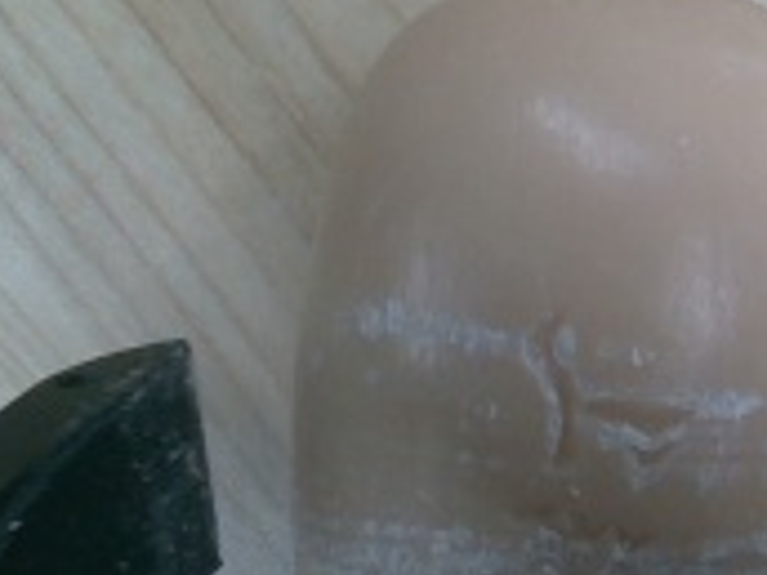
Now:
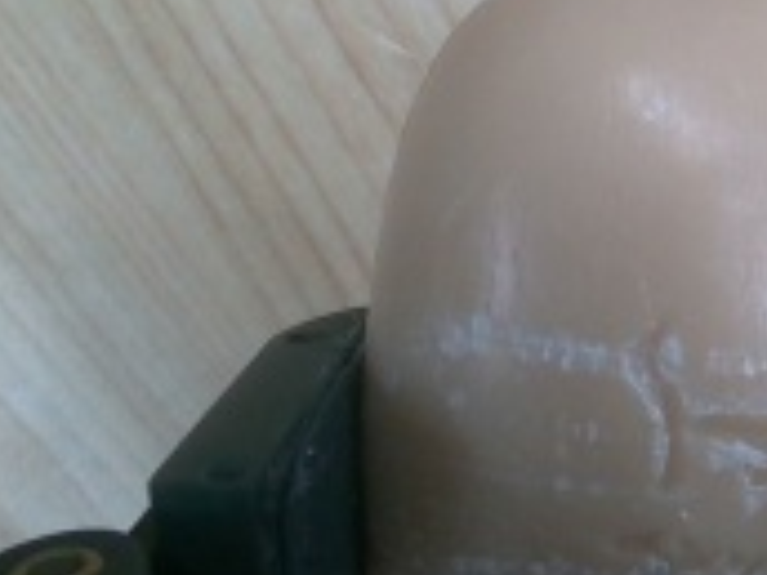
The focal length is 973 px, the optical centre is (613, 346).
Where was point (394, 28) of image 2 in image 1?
[247, 57]
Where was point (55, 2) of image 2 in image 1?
out of view
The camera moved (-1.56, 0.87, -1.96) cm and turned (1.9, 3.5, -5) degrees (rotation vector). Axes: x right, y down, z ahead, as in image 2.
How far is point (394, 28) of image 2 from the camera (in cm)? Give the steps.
Same point in image 1: (247, 57)
Lens distortion: small
With the camera's turn undone = (247, 57) rotated by (-1.9, -3.5, 5) degrees = (207, 51)
Parallax in x = 207 − 394 = -187 px
Pixels from centre = 207 − 613 = -406 px
Depth = (focal length × move right − pixels from centre × move ahead) / parallax = (973 × (-1.56) − (-406) × (-1.96)) / (-187) = (-1517.88 − 795.76) / (-187) = -2313.64 / (-187) = 12.4 cm
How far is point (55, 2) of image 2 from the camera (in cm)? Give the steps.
Same point in image 1: out of view, so can't triangulate
Depth by eye ≈ 12.0 cm
